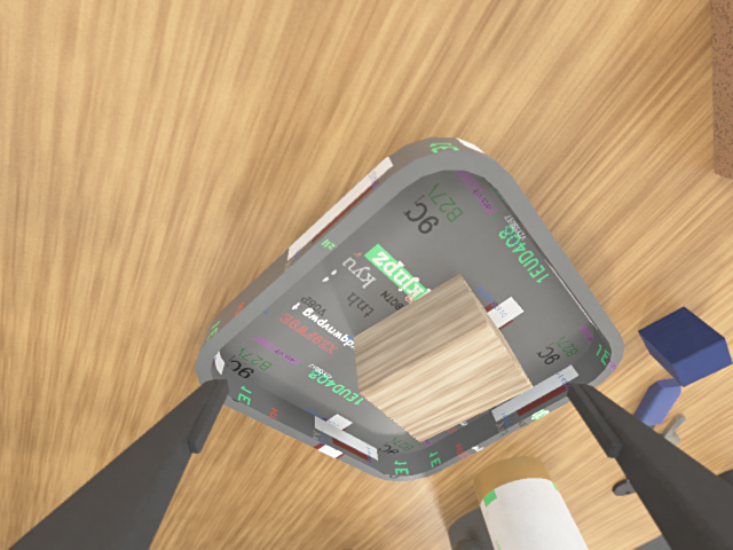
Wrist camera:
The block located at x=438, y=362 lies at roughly 13.7 centimetres from the camera.
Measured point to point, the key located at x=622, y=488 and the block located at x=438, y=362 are 27.1 centimetres apart.
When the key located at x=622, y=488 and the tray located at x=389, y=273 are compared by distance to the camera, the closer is the tray.
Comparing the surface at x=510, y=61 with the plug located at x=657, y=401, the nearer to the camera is the surface at x=510, y=61.
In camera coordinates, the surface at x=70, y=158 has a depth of 11.8 centimetres.
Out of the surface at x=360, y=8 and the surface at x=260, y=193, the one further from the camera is the surface at x=260, y=193.
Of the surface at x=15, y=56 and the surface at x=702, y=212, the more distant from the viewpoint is the surface at x=702, y=212.
